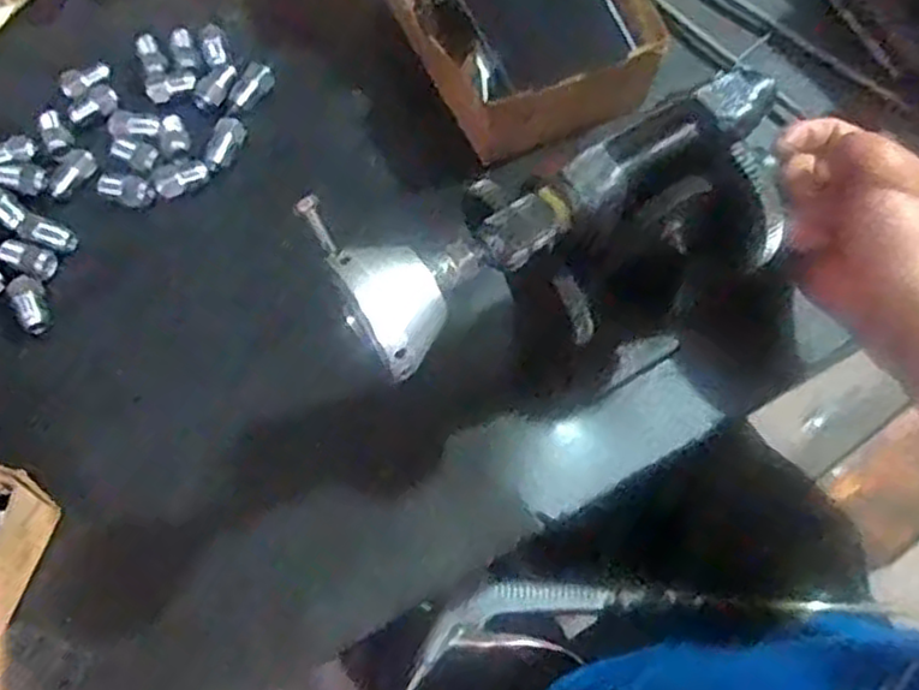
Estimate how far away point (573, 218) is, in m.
0.303
